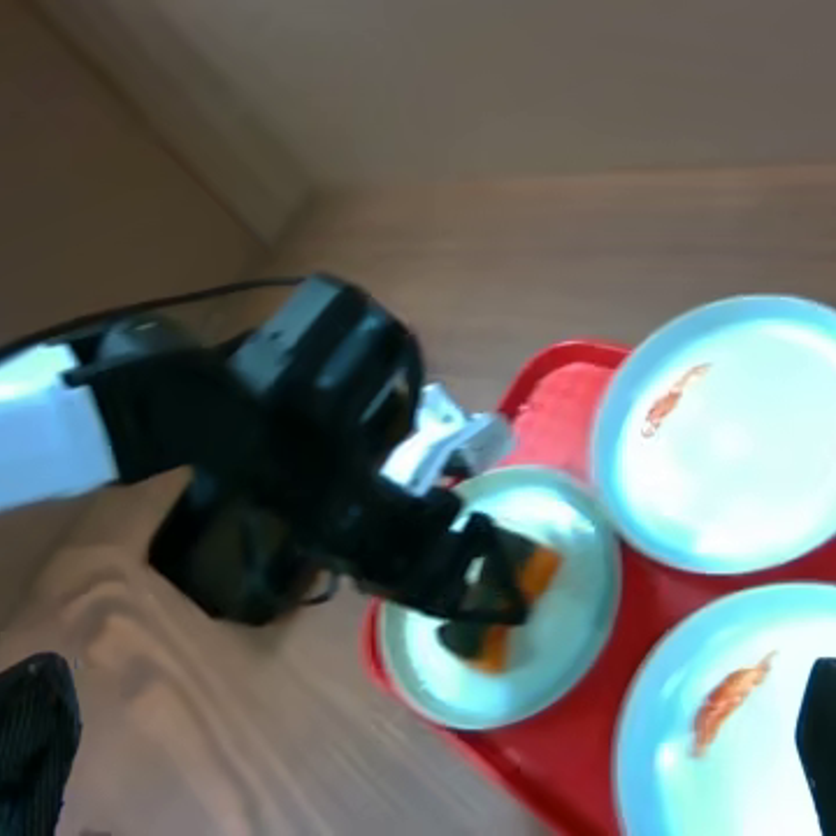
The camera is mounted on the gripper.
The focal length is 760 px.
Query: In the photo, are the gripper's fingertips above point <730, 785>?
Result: Yes.
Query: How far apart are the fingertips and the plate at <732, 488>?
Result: The gap between the jaw tips and the plate at <732, 488> is about 407 mm.
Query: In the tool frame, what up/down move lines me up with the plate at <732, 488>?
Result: The TCP, moving up or down in the gripper frame to center on the plate at <732, 488>, needs to go 161 mm down.
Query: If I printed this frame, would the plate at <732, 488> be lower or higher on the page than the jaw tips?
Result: In the frame, the plate at <732, 488> appears higher than the jaw tips.
